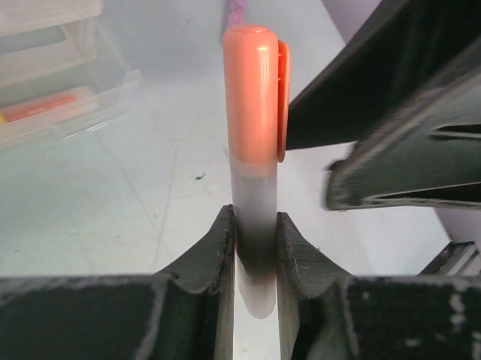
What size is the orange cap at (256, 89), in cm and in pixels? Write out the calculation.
Real span ≈ 4.1 cm
Edges: (256, 25), (256, 163)
Span in the image = 163 - 25 = 138 px
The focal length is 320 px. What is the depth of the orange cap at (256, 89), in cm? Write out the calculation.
Depth = focal length * real span / span in the image = 320 * 4.1 / 138 = 9.5 cm
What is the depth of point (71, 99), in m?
0.292
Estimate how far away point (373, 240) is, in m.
0.455
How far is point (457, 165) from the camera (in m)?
0.102
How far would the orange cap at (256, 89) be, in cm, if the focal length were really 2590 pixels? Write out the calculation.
Depth = focal length * real span / span in the image = 2590 * 4.1 / 138 = 76.9 cm
